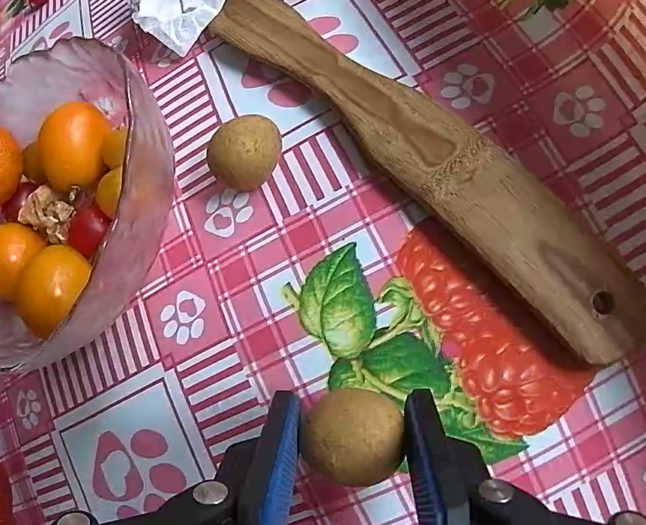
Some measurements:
distance from the brown longan at (354, 436) to the long wooden scoop at (437, 168)?
Options: 18.7 centimeters | 28.0 centimeters | 12.5 centimeters | 8.4 centimeters
Answer: 8.4 centimeters
How far away from the viewer does point (345, 472) sit?
Options: 4.8 centimeters | 10.3 centimeters
Answer: 10.3 centimeters
Depth reading at the brown longan at (354, 436)?
Options: 4.3 centimeters | 15.6 centimeters | 10.1 centimeters | 6.6 centimeters
Answer: 10.1 centimeters
Order point (608, 293) and point (515, 84) by distance to the camera: which is closest?
Options: point (608, 293) | point (515, 84)
Answer: point (608, 293)
Say the depth of the long wooden scoop at (437, 168).
Options: 8.3 centimeters | 4.9 centimeters | 2.9 centimeters | 13.9 centimeters
Answer: 13.9 centimeters
From the camera, how far is point (354, 40)?
Options: 16.9 centimeters | 11.9 centimeters | 8.4 centimeters | 24.0 centimeters
Answer: 16.9 centimeters
